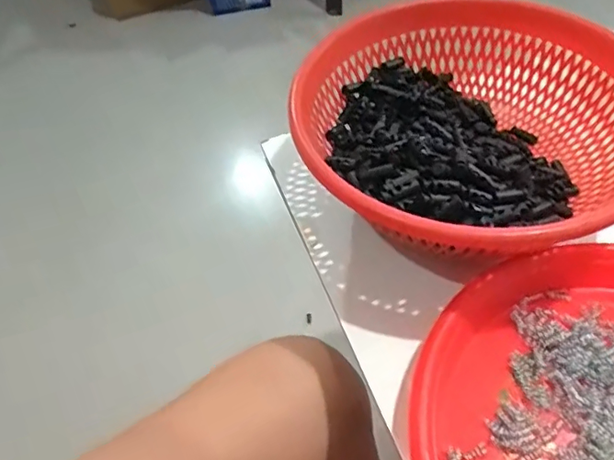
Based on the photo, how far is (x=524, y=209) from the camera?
1.105ft

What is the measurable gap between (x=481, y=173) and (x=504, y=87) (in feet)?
0.57

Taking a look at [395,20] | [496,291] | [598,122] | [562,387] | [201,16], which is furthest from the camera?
[201,16]

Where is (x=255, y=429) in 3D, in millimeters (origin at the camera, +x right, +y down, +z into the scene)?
(-37, 145, 392)

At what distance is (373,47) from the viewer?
0.44 m

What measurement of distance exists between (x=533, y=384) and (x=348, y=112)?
0.25 metres

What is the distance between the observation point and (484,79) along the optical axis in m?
0.47

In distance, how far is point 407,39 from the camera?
448 millimetres

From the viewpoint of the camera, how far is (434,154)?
1.082 ft

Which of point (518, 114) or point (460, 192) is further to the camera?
point (518, 114)

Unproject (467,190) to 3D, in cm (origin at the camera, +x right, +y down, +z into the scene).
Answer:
(10.4, -2.6, 33.1)

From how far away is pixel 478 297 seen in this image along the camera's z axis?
0.34m

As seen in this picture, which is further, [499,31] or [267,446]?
[499,31]

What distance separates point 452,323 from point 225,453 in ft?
0.63

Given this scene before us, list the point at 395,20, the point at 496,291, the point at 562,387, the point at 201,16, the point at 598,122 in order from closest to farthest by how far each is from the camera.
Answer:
the point at 562,387
the point at 496,291
the point at 598,122
the point at 395,20
the point at 201,16

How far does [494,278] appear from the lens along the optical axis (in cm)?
34.2

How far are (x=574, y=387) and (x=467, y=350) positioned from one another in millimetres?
65

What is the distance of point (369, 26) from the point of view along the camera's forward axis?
43.4 centimetres

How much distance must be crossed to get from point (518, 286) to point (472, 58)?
22.4 cm

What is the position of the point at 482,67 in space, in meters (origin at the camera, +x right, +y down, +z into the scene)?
(0.161, -0.149, 0.462)

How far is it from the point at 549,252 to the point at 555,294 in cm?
3.3

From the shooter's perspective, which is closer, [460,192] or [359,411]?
[460,192]

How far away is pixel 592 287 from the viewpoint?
35.6 cm
